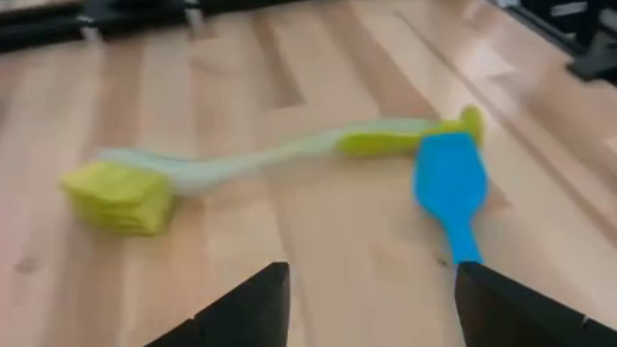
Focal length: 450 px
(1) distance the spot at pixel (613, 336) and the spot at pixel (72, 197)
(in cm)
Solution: 27.4
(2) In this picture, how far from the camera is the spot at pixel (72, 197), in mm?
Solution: 267
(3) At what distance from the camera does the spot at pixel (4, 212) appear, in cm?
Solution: 29.4
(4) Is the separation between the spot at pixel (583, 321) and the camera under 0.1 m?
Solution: Yes.
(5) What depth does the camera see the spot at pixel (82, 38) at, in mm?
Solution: 496
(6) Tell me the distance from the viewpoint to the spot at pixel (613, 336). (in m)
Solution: 0.063
